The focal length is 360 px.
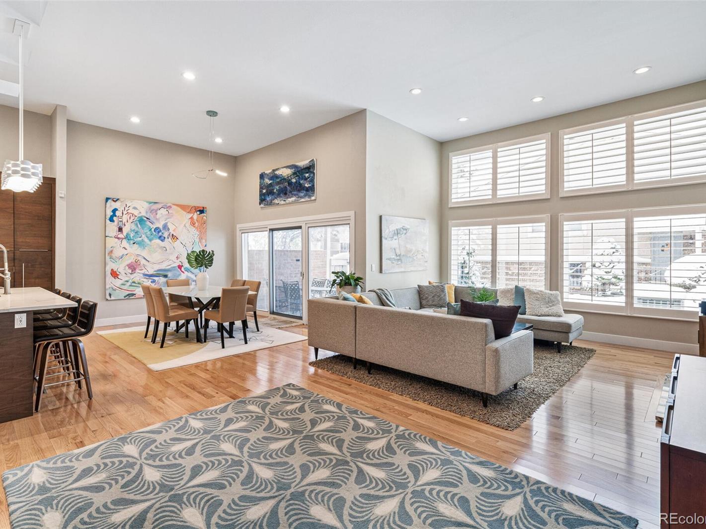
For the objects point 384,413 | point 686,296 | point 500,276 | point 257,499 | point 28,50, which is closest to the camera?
point 257,499

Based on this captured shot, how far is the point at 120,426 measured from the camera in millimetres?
2709

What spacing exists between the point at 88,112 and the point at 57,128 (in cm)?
53

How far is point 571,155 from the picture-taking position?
591 centimetres

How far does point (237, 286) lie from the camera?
6404mm

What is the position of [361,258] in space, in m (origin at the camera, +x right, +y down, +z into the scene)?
(0.13, -0.10, 5.82)

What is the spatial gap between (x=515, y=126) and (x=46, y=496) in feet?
24.5

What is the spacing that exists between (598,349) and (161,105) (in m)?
7.37

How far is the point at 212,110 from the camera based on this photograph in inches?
225

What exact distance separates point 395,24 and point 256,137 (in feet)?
13.7

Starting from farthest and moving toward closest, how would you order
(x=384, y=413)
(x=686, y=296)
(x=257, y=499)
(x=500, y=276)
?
(x=500, y=276) > (x=686, y=296) > (x=384, y=413) > (x=257, y=499)

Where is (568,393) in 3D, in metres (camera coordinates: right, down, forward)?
(2.04, 1.23, 3.50)

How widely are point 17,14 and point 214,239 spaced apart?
501 cm

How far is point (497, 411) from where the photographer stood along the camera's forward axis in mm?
3062

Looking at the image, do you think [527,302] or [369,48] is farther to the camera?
[527,302]

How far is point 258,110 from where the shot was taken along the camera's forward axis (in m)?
5.76

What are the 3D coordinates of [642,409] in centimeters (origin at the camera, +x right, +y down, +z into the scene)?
(245, 123, 314)

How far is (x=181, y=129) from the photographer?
6591mm

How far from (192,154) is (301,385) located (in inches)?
243

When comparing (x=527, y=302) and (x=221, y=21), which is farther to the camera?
(x=527, y=302)

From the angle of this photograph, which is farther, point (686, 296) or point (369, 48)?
point (686, 296)

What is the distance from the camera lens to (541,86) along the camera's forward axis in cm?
500

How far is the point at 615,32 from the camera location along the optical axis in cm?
382
